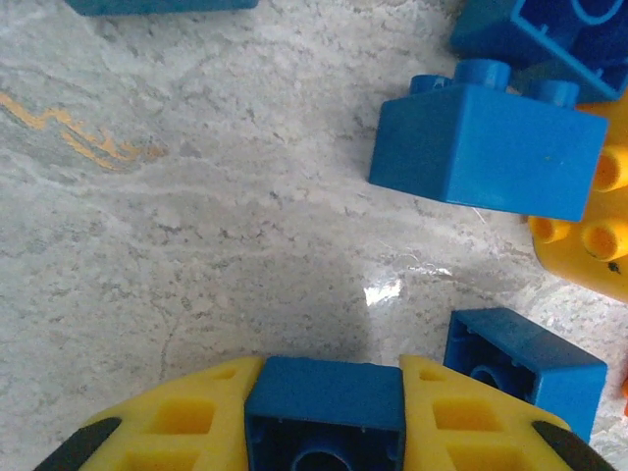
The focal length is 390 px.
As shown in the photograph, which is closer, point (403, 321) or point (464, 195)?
point (464, 195)

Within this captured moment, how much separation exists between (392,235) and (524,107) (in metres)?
0.043

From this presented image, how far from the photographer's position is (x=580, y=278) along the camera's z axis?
0.332ft

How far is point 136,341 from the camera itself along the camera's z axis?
86mm

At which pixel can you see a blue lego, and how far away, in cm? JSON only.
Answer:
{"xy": [324, 397], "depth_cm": 6.9}

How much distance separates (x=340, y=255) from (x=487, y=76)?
50 millimetres

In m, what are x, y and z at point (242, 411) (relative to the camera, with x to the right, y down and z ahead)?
(-0.014, 0.031, 0.069)

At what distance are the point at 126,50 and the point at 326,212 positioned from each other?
0.052 metres

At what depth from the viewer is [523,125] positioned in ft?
0.210

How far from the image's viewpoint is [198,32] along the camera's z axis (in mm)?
75

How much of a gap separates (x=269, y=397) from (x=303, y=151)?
0.051m

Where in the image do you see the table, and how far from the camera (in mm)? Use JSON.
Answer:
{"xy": [197, 217], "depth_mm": 83}

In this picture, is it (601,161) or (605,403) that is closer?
(601,161)

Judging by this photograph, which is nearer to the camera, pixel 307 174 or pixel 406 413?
pixel 406 413

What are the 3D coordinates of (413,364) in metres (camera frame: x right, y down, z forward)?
(0.020, 0.027, 0.082)

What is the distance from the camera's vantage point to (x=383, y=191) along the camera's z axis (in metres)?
0.094

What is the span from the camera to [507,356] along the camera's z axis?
9.7cm

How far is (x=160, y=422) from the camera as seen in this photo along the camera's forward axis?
0.207 feet

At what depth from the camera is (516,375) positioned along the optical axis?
90 mm
